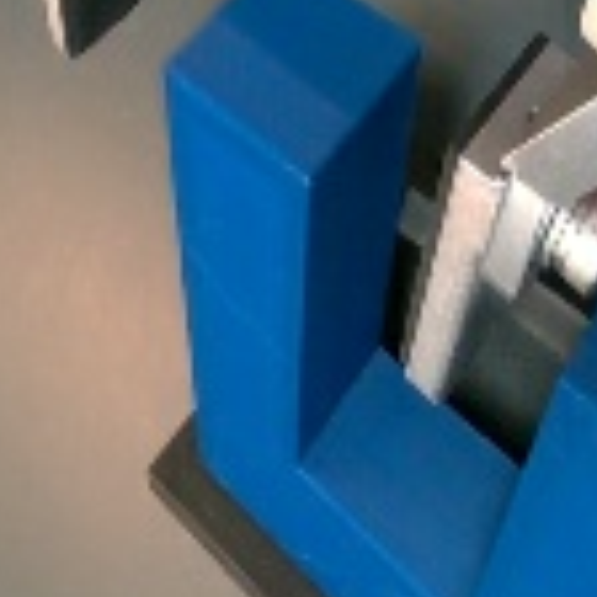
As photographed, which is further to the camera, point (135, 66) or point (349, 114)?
point (135, 66)

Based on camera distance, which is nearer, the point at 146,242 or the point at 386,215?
the point at 386,215

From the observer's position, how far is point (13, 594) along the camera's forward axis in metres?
0.29

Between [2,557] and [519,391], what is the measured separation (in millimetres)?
194

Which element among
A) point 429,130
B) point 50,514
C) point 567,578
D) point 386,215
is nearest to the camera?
point 567,578

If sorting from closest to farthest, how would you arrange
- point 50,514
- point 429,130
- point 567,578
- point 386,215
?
point 567,578 < point 386,215 < point 429,130 < point 50,514

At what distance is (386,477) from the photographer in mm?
172

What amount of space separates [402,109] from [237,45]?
0.092 ft

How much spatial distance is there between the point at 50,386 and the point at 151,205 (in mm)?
64

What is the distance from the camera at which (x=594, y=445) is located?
0.357ft

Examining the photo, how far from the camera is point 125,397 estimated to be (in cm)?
26.2

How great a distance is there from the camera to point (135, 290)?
25.7 centimetres

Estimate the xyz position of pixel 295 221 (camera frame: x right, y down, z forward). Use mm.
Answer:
(-1, -9, 128)

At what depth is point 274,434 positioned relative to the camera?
172mm

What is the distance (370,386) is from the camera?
0.18 meters

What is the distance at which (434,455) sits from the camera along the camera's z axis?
0.575 ft

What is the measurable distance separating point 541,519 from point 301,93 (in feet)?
0.20

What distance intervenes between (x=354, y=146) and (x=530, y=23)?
87 millimetres

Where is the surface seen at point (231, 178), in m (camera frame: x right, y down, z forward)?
(-0.011, -0.014, 0.134)

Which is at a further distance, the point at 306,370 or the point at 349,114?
the point at 306,370

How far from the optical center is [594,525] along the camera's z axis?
0.12 metres

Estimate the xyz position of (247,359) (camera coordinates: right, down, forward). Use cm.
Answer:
(-1.0, 0.9, 16.3)
